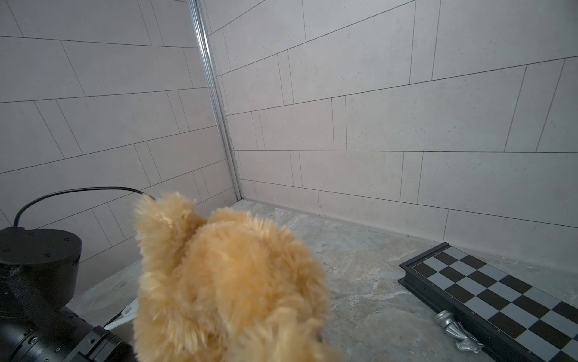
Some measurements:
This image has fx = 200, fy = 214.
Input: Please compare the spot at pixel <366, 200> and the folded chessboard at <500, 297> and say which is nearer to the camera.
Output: the folded chessboard at <500, 297>
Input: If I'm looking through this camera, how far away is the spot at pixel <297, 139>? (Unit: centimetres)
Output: around 64.9 centimetres
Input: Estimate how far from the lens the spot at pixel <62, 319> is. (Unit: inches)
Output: around 8.1 inches
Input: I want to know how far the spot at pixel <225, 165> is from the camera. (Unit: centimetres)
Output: around 87.9 centimetres
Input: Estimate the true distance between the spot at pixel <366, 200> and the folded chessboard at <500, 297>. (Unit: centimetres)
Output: around 31.6 centimetres
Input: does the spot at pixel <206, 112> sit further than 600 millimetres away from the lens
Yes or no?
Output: yes
